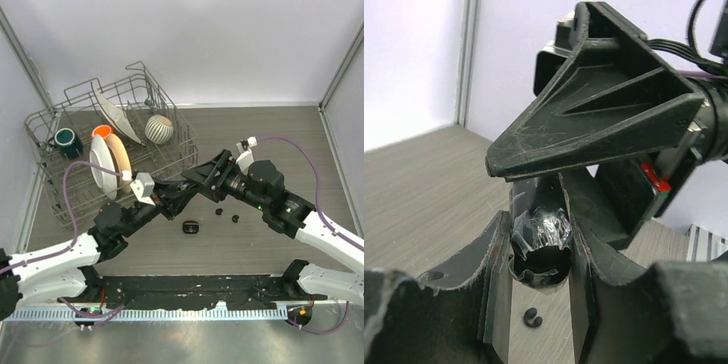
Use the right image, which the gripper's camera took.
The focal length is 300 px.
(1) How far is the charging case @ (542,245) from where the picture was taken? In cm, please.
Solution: ~10.5 cm.
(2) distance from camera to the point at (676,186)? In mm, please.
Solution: ~150 mm.
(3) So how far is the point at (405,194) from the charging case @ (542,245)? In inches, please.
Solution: ~21.5 in.
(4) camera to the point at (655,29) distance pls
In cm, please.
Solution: ~59.9 cm.
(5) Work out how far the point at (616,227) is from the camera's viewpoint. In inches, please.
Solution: ~6.8 in.
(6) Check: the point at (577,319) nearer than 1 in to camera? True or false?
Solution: False.
